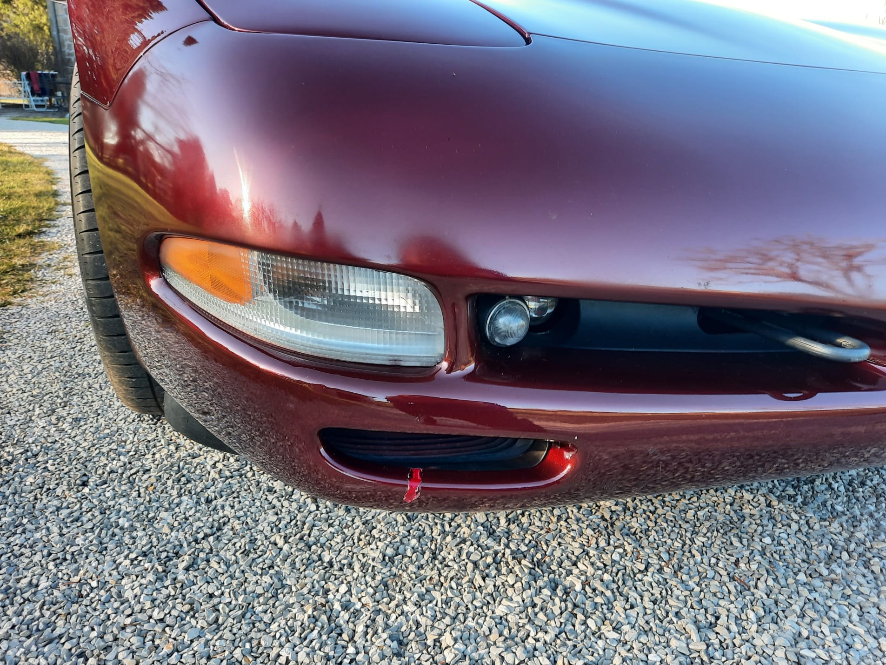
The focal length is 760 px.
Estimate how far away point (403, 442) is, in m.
0.81
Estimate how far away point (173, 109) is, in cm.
75.4
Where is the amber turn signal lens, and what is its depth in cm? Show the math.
Position in the image: (210, 267)
Endpoints: (161, 244), (251, 286)
Apparent size = sqrt((251 - 161)**2 + (286 - 244)**2) = 99 px
Actual size ~ 10.0 cm
Depth = focal length * actual size / apparent size = 760 * 10.0 / 99 = 76.8 cm
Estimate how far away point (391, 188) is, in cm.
71.0
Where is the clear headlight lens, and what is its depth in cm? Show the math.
Position in the image: (309, 301)
Endpoints: (160, 262), (442, 336)
Apparent size = sqrt((442 - 160)**2 + (336 - 262)**2) = 292 px
Actual size ~ 28.7 cm
Depth = focal length * actual size / apparent size = 760 * 28.7 / 292 = 74.7 cm
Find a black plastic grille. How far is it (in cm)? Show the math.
Position in the image: (435, 449)
Endpoints: (323, 442), (543, 457)
Apparent size = sqrt((543 - 323)**2 + (457 - 442)**2) = 221 px
Actual size ~ 23.5 cm
Depth = focal length * actual size / apparent size = 760 * 23.5 / 221 = 80.8 cm
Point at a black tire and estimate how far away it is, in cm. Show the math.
Position in the image: (101, 287)
Endpoints: (74, 69), (138, 412)
Apparent size = sqrt((138 - 74)**2 + (412 - 69)**2) = 349 px
Actual size ~ 50.0 cm
Depth = focal length * actual size / apparent size = 760 * 50.0 / 349 = 108.9 cm
